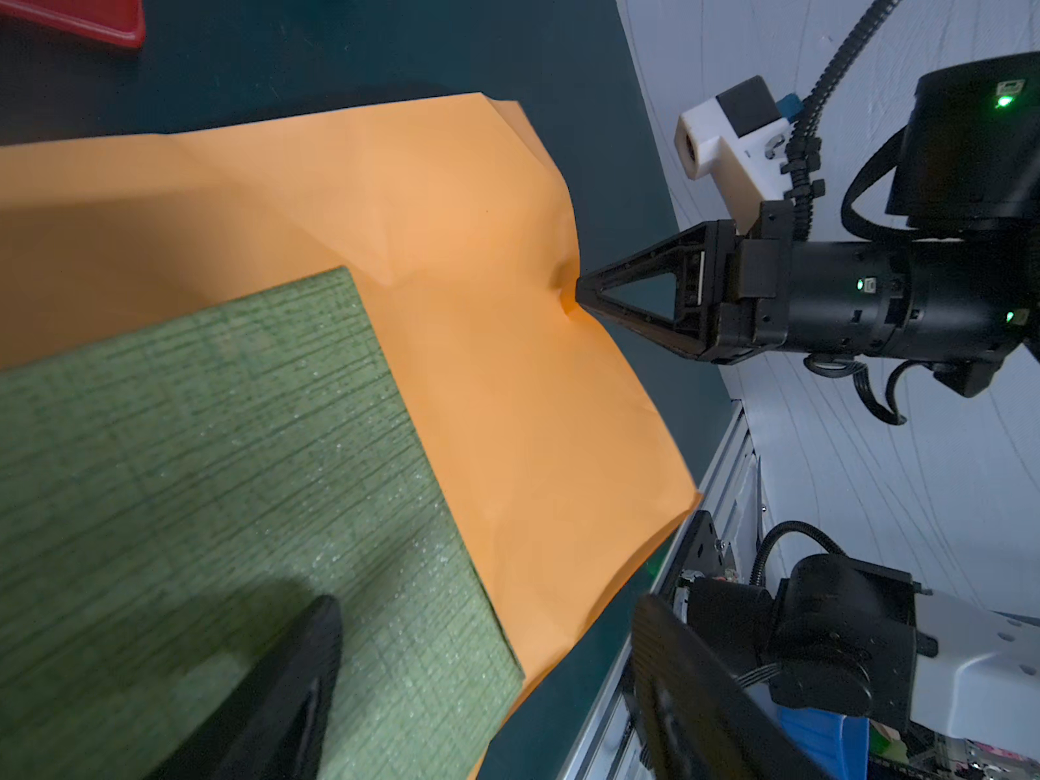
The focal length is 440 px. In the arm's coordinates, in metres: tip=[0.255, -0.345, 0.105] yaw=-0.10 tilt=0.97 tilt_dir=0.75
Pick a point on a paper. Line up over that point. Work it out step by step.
Paper: pixel (42, 247)
Spot straight below the gripper: (421, 607)
Error right in the image ~ -0.081 m
Error up in the image ~ 0.089 m
Image right, in the arm's axes = (cos(yaw), sin(yaw)) = (cos(-0.10), sin(-0.10)) = (0.995, -0.100)
Image up, in the arm's axes = (-sin(yaw), cos(yaw)) = (0.100, 0.995)
Move = error right * image right + error up * image up = -0.081 * (0.995, -0.100) + 0.089 * (0.100, 0.995) = (-0.072, 0.097) m
Target = tip + move = (0.255, -0.345) + (-0.072, 0.097) = (0.183, -0.248) m
Length of the move = sqrt((-0.072)**2 + 0.097**2) = 0.121 m
Already lined up (within 0.02 m)? 0.121 >= 0.02, so no
